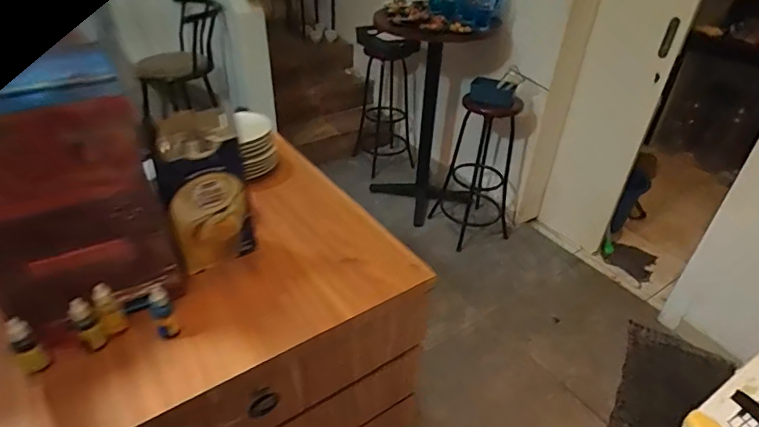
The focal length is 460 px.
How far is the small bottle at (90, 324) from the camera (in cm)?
59.6
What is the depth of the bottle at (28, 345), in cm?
57.3
